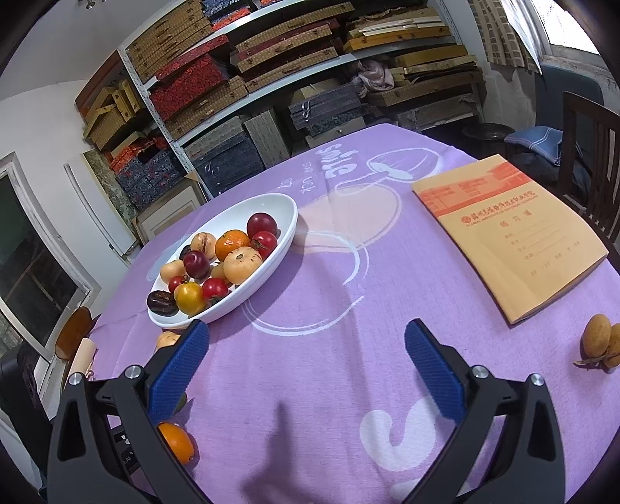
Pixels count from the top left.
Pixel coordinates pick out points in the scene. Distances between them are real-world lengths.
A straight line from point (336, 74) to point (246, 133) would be 67.9 centimetres long.
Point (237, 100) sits 106.2 centimetres from the camera.
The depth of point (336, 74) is 115.1 centimetres.
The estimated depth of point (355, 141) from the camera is 54.3 centimetres.
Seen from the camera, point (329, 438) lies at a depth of 11.7 centimetres.
